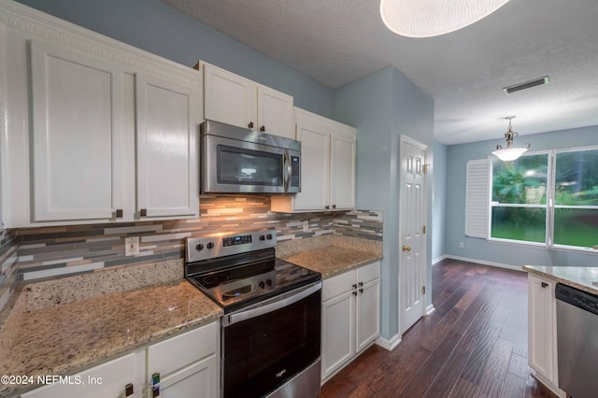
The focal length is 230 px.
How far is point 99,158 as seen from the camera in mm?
1131

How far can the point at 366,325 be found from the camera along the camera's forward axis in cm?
217

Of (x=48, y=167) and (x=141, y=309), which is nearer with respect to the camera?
(x=48, y=167)

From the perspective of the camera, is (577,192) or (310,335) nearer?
(310,335)

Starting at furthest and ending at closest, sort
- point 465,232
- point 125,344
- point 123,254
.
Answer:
point 465,232
point 123,254
point 125,344

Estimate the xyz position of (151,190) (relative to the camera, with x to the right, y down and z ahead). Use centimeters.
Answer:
(-81, -5, 128)

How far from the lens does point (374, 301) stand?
225 cm

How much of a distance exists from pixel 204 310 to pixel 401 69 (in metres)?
2.69

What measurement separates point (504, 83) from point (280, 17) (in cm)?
258

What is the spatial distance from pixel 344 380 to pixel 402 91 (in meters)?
2.77

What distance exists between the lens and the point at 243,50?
6.67 feet

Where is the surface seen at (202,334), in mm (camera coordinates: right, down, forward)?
(-478, 667, 1147)

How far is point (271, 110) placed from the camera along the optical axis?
180cm

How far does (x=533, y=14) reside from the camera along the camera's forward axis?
63.7 inches

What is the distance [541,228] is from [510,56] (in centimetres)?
416

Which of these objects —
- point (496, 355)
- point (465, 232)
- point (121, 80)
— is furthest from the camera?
point (465, 232)

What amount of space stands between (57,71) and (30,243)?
85cm

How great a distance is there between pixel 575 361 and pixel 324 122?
8.32 ft

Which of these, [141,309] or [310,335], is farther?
[310,335]

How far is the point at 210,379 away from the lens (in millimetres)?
1188

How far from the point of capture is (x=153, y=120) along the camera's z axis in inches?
50.4

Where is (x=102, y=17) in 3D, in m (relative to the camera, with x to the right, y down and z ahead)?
(-1.18, -1.09, 1.39)

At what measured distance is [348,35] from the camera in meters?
1.88
